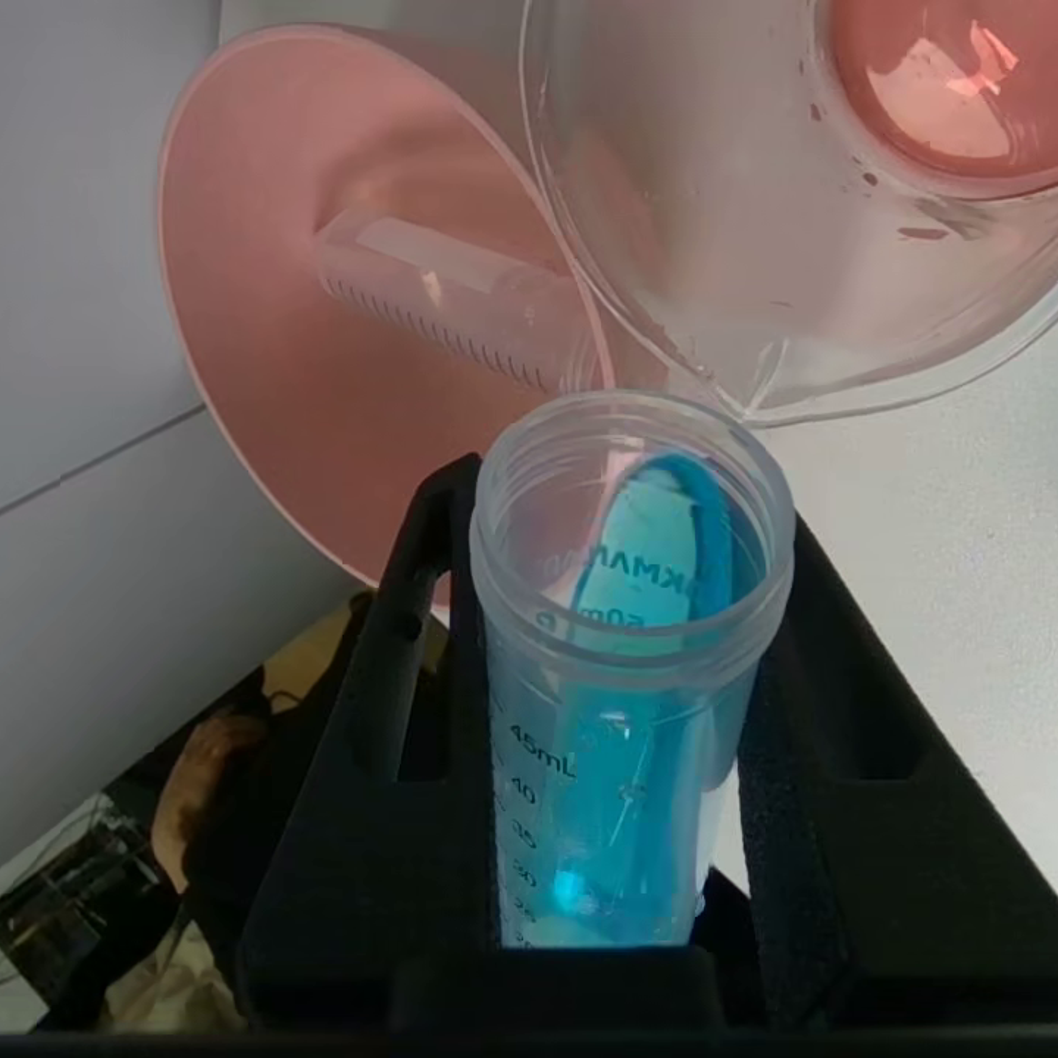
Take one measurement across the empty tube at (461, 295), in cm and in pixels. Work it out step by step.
Actual size: about 2.7 cm
Edge pixels: (441, 343), (483, 247)
Size in pixels = sqrt((483 - 441)^2 + (343 - 247)^2) = 105 px
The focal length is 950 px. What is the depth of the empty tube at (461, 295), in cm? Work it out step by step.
Depth = focal length * actual size / size in pixels = 950 * 2.7 / 105 = 24.4 cm
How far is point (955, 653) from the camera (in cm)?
26.8
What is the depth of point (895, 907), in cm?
6.7
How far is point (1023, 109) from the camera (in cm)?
19.0
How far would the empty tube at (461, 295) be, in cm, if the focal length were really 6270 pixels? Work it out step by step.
Depth = focal length * actual size / size in pixels = 6270 * 2.7 / 105 = 161.2 cm
